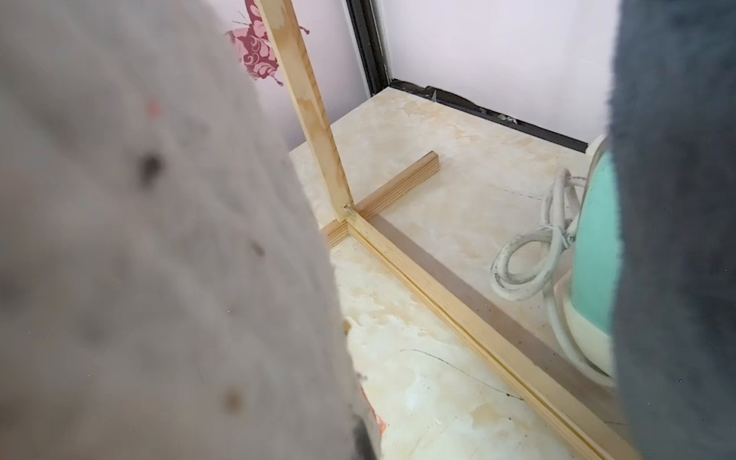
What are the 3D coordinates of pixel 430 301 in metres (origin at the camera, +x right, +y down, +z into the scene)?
(0.052, 0.058, 0.344)

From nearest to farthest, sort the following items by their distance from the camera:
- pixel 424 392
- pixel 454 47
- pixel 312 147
pixel 424 392
pixel 312 147
pixel 454 47

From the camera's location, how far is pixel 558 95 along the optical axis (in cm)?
47.8

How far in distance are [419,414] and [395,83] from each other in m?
0.56

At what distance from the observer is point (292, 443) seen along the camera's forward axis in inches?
2.23

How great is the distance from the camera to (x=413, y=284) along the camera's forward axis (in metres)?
0.36

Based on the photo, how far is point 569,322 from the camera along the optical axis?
0.947 ft

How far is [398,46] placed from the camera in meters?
0.67

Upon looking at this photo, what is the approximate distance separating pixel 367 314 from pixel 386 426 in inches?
3.84

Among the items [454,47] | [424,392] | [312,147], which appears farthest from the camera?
[454,47]

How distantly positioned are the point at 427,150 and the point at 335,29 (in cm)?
29.2

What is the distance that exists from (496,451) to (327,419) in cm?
25.2

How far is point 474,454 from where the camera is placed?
27.5 cm

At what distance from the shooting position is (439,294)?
0.33 m

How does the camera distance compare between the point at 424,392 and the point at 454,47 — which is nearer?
the point at 424,392

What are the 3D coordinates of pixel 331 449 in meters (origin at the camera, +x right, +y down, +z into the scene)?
(-0.007, 0.035, 0.066)

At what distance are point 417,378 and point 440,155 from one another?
282mm

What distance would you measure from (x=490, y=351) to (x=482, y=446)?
0.06m

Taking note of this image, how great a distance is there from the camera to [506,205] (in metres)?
0.42

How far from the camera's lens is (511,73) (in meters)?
0.51

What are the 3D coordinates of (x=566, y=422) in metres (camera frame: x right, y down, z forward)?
(0.123, 0.112, 0.259)
